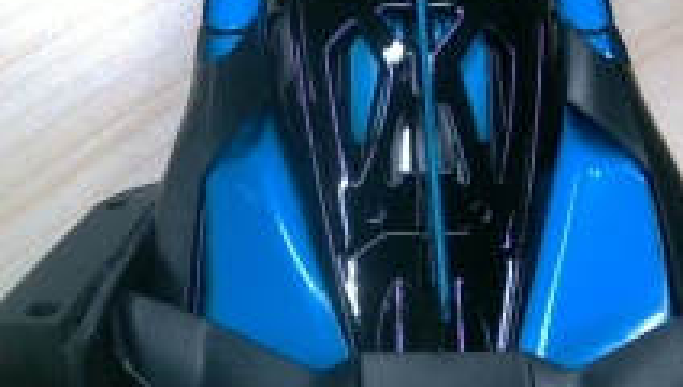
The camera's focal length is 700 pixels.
[request] What is the Euclidean distance between the car at x=413, y=120 and the spot at x=517, y=53? (Unit: cm)
[reply] I get 1.6 cm.
[request] What is the Euclidean distance between the spot at x=346, y=137 and the spot at x=185, y=24? (Unit: cm)
[reply] I get 7.2 cm.
[request] What is the Euclidean distance between the spot at x=136, y=295 and the spot at x=636, y=208? (Unit: cm)
[reply] I get 5.3 cm.
[request] What is the Euclidean distance between the spot at x=655, y=243 and the spot at x=484, y=256? (Unit: cm)
[reply] I get 1.9 cm.
[request] What's the depth to the car at x=413, y=120? (Unit: cm)
[reply] Roughly 7.6 cm.
[request] The spot at x=346, y=137 is how far from the camera? (Unit: cm)
[reply] It's roughly 7.6 cm from the lens.
